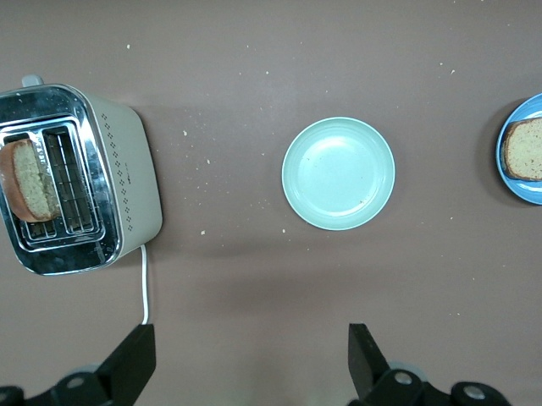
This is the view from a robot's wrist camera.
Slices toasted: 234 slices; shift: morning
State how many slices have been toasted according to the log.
The log says 234 slices have been toasted.
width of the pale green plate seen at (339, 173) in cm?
19.9
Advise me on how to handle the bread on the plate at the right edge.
Grip the slice lightly by its crust so the soft middle isn't squashed or torn.
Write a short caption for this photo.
A toaster holding a slice of bread sits near an empty turquoise plate and a blue plate with another slice.
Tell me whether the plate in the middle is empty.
Yes, the plate in the middle is empty.
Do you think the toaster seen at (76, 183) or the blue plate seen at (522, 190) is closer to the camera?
toaster
